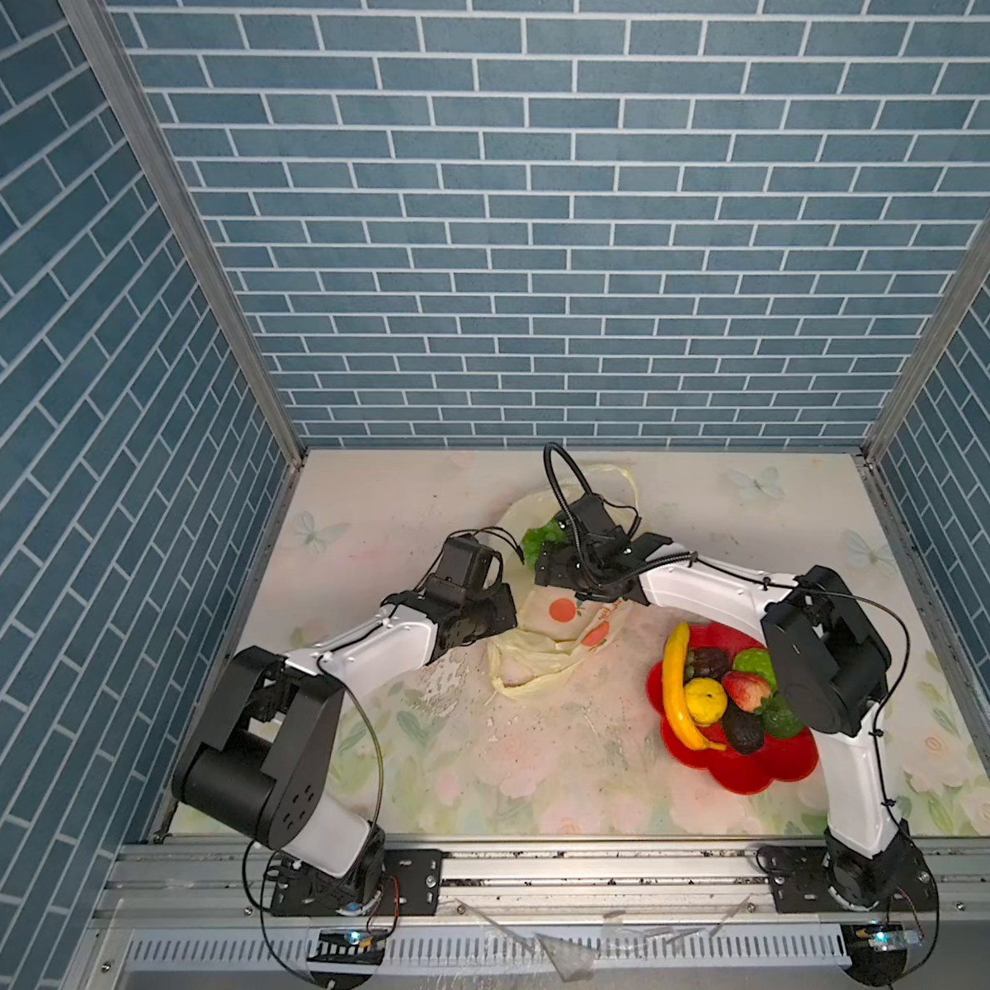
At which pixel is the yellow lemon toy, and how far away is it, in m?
(706, 700), 0.844 m
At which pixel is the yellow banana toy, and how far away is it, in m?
(674, 657), 0.872 m
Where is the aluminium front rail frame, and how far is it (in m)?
(506, 918), 0.732 m
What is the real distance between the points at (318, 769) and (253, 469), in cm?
80.2
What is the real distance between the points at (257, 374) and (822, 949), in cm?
120.8
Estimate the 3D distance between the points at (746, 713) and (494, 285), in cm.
75.7
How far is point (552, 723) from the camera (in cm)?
88.2
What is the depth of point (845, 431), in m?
1.25
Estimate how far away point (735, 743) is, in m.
0.83
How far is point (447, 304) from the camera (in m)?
1.02
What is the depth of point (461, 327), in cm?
105.6
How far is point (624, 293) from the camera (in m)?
1.00
